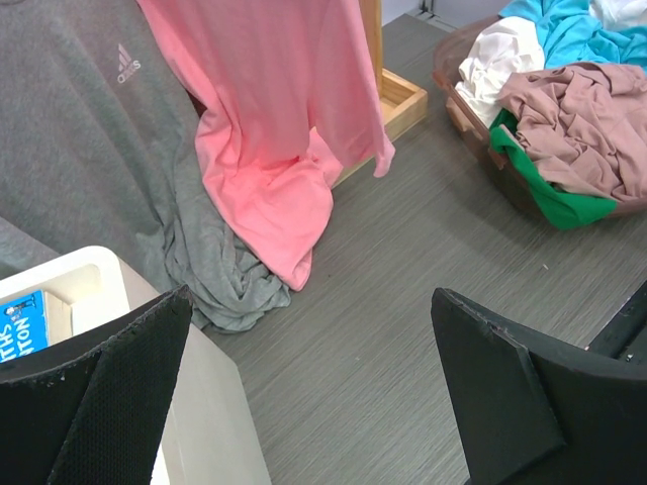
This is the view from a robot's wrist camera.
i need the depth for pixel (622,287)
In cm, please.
The z-distance from the camera to pixel (622,287) is 50.9 cm.
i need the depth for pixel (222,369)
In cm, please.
The z-distance from the camera to pixel (222,369) is 44.6 cm.
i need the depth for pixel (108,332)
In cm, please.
The z-distance from the camera to pixel (108,332) is 9.7 cm.
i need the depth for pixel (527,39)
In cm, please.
The z-distance from the camera to pixel (527,39) is 62.1 cm.
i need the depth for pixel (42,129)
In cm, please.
The z-distance from the camera to pixel (42,129) is 33.4 cm.
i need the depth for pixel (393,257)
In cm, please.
The z-distance from the camera to pixel (393,257) is 57.5 cm.
